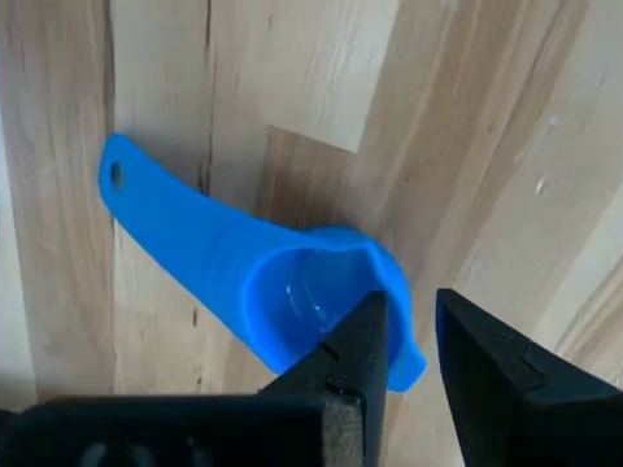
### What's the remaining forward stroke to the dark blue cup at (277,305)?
The dark blue cup at (277,305) lies ahead of the gripper tips, along the gripper axis, by 0.04 metres.

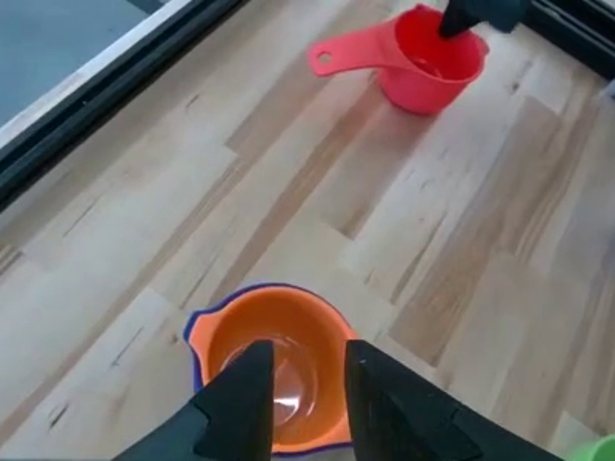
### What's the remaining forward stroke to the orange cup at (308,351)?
The orange cup at (308,351) lies ahead of the gripper tips, along the gripper axis, by 0.14 metres.

